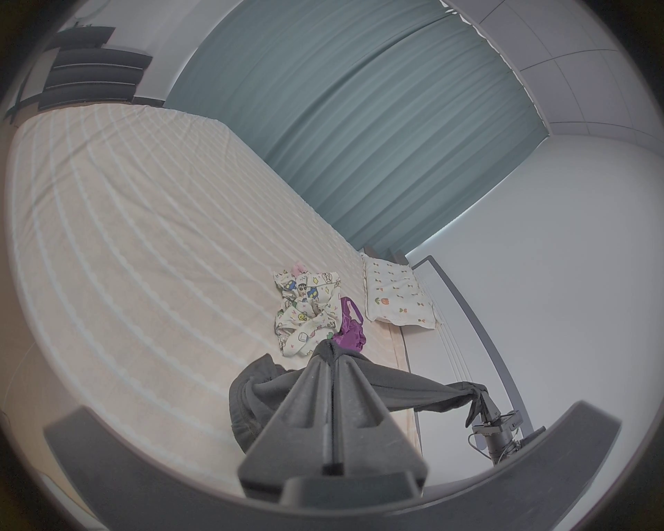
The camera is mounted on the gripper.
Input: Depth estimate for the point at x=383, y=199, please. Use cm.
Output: That's 154.7 centimeters.
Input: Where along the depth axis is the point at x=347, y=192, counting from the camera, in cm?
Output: Somewhere near 155.5 centimeters.
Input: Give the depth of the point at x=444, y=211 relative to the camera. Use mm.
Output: Estimated at 1508 millimeters.
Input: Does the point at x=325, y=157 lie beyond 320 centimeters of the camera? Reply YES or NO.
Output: NO
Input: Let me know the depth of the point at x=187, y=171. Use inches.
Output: 20.6 inches from the camera.
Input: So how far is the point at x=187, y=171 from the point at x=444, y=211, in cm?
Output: Around 191.2 centimeters.
